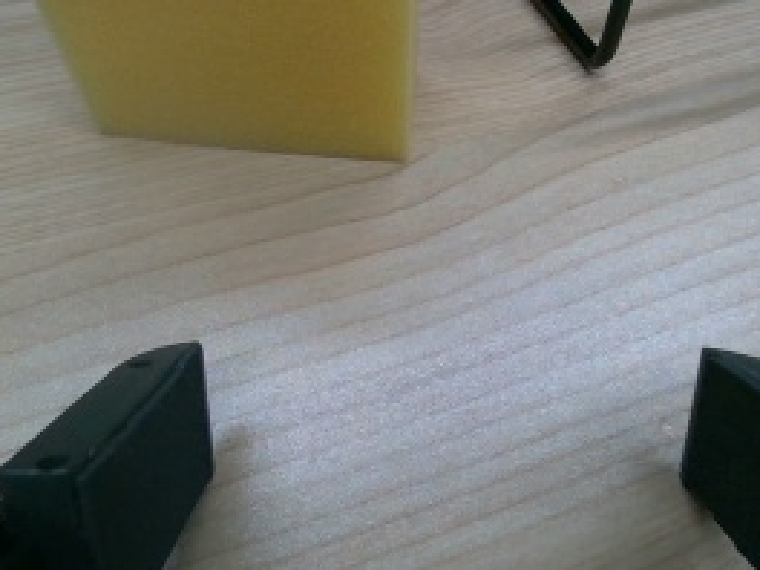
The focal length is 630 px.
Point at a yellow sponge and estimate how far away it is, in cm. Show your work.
Location: (237, 73)
Edge pixels: (76, 80), (413, 80)
Size in the image = 413 - 76 = 337 px
Physical size ≈ 6.8 cm
Distance = focal length * physical size / size in the image = 630 * 6.8 / 337 = 12.7 cm
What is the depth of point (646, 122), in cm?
14.2
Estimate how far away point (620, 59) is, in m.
0.153
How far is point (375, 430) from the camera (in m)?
0.106
